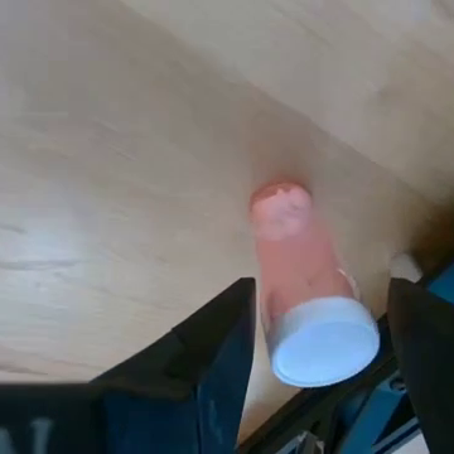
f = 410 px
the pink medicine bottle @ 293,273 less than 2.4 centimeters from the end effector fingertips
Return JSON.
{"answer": true}
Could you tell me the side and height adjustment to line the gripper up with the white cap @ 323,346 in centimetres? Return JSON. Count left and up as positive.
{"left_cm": 0.3, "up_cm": -0.2}
